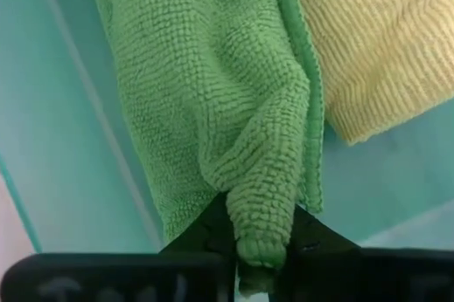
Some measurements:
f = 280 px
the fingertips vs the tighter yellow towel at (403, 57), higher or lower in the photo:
lower
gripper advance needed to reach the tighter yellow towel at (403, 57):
1.9 centimeters
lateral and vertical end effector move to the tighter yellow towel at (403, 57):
right 6.3 centimeters / up 5.0 centimeters
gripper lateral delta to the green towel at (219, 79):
left 0.9 centimeters
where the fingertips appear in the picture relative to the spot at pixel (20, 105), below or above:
below
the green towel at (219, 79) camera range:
9.8 centimeters
